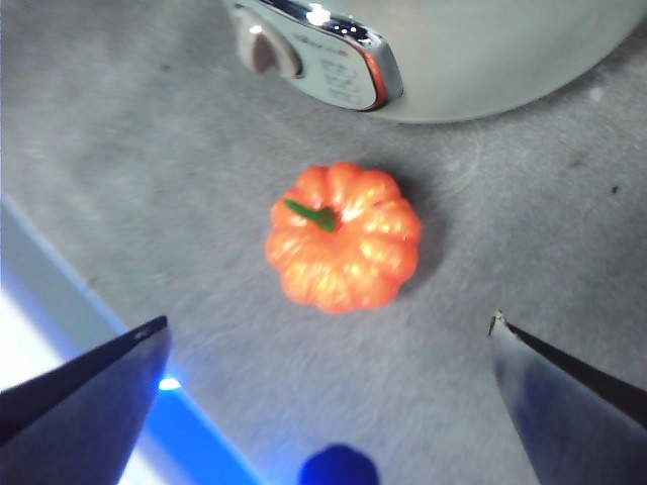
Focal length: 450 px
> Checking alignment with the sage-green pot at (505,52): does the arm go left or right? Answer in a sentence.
Relative to the end effector, the sage-green pot falls on the right.
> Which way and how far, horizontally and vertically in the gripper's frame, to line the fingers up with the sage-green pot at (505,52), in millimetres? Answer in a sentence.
Move the gripper 71 mm to the right and 77 mm up.
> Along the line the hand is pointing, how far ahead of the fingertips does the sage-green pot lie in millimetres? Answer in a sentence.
To be level with the sage-green pot, the gripper must still advance 87 mm.
